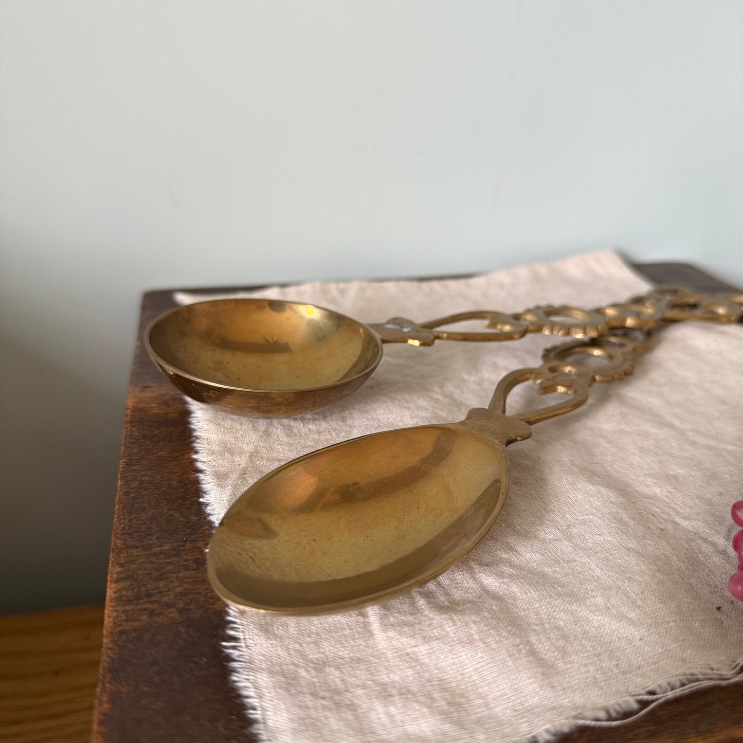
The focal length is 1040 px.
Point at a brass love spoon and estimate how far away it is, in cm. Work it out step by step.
Pixel: (293, 350)
Edges: (152, 358), (594, 325)
Span in the image = √((594 − 152)² + (358 − 325)²) = 443 px
True span ≈ 12.5 cm
Distance from the camera = focal length × true span ÷ span in the image = 1040 × 12.5 ÷ 443 = 29.3 cm
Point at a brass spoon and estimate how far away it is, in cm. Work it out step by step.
Pixel: (388, 502)
Edges: (219, 594), (632, 353)
Span in the image = √((632 − 219)² + (594 − 353)²) = 478 px
True span ≈ 11.0 cm
Distance from the camera = focal length × true span ÷ span in the image = 1040 × 11.0 ÷ 478 = 23.9 cm
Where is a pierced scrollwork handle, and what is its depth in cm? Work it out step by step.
Pixel: (432, 333)
Edges: (372, 329), (527, 325)
Span in the image = √((527 − 372)² + (329 − 325)²) = 155 px
True span ≈ 4.5 cm
Distance from the camera = focal length × true span ÷ span in the image = 1040 × 4.5 ÷ 155 = 30.2 cm
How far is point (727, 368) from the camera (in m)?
0.314
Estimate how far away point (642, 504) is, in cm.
25.4
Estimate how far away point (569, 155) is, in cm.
37.6
